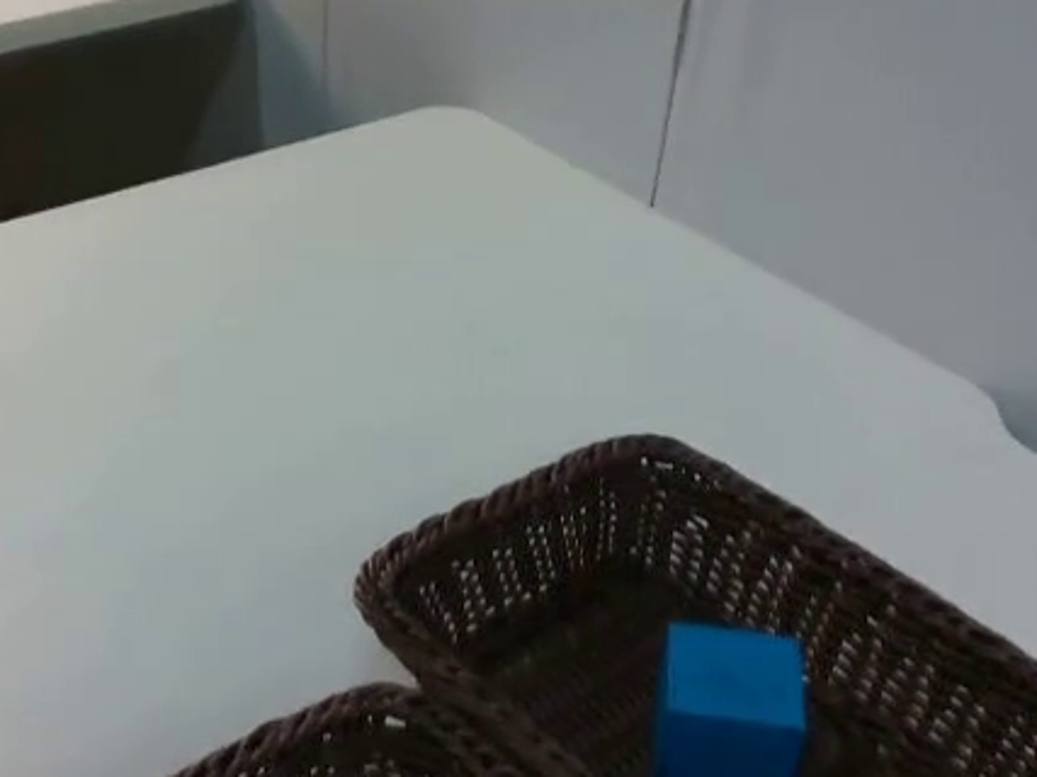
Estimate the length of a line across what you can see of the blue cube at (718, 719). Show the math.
Real size: about 5.1 cm
Edges: (660, 712), (804, 731)
Size in the image = sqrt((804 - 660)^2 + (731 - 712)^2) = 145 px
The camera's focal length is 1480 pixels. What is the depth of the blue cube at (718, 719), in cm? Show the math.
Depth = focal length * real size / size in the image = 1480 * 5.1 / 145 = 52.1 cm
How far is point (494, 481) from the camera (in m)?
0.76
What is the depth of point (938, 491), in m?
0.77
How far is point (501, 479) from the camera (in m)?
0.76
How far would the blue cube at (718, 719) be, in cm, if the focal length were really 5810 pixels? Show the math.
Depth = focal length * real size / size in the image = 5810 * 5.1 / 145 = 204.4 cm
